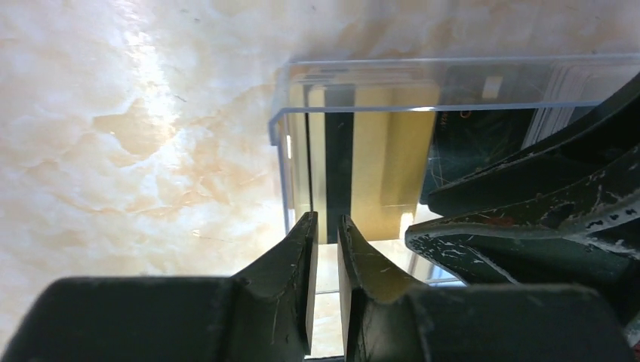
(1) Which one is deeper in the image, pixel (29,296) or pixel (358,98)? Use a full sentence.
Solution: Depth comparison of pixel (358,98) and pixel (29,296): the farther is pixel (29,296).
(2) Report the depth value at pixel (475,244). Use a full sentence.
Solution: The camera depth at pixel (475,244) is 12.4 centimeters.
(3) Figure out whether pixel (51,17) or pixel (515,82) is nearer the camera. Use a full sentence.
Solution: Of the two, pixel (515,82) and pixel (51,17), the one nearest the camera is pixel (51,17).
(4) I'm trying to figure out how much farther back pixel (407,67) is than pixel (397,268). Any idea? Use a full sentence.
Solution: Depth-wise, pixel (407,67) exceeds pixel (397,268) by 7.3 centimeters.
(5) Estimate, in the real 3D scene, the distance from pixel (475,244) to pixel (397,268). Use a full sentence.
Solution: The 3D distance between pixel (475,244) and pixel (397,268) comes to 5.4 centimeters.
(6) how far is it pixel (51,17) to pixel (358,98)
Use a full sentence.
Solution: A string stretched from pixel (51,17) to pixel (358,98) would measure 13.4 centimeters.
